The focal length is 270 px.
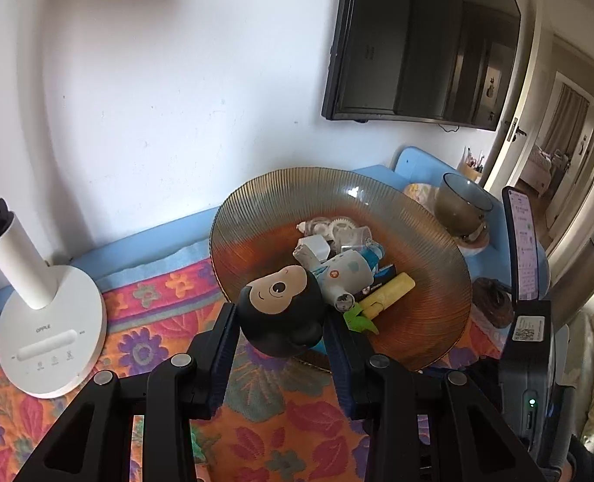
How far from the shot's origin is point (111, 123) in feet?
0.690

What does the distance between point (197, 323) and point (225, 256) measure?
0.071m

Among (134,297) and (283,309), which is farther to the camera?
(134,297)

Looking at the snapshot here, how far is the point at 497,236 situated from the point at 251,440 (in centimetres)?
51.4

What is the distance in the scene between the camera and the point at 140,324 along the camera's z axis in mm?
215

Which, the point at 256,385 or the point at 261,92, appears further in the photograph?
the point at 261,92

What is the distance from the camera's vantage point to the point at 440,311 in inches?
9.30

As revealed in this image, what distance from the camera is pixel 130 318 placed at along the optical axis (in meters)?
0.216

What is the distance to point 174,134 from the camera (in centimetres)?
27.0

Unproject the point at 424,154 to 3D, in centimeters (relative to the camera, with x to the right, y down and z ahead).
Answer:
(27.1, -18.0, 49.9)

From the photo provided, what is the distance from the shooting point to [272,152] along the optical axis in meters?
0.381

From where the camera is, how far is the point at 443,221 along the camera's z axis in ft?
1.322

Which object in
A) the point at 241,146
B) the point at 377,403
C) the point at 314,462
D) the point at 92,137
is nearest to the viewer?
the point at 377,403

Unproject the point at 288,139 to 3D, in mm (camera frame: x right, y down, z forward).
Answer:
(-12, -153, 382)

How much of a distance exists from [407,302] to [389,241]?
90mm

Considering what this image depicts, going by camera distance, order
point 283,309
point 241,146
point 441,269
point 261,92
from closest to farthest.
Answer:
point 283,309 < point 441,269 < point 261,92 < point 241,146

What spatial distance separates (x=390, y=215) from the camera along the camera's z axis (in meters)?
0.337

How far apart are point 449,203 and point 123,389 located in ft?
1.467

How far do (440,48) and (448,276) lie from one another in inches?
13.96

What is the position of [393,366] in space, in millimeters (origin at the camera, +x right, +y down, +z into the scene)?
(31, 39, 74)

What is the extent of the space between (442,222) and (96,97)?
51.0 centimetres

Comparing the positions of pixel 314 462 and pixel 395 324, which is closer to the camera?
pixel 314 462

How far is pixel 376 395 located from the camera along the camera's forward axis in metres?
0.066
